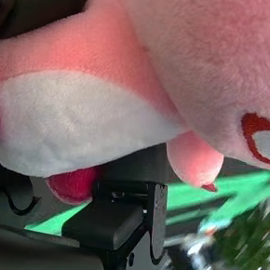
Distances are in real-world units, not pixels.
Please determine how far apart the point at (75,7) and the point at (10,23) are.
0.7 in

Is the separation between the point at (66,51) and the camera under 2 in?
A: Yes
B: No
B: No

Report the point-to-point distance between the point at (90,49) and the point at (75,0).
0.6 in

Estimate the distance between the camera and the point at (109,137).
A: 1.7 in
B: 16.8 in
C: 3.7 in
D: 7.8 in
C: 3.7 in

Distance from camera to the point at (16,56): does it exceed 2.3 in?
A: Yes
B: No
A: Yes

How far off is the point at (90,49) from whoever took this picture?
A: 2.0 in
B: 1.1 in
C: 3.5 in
C: 3.5 in

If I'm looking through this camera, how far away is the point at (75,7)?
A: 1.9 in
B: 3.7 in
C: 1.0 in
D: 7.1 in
B: 3.7 in

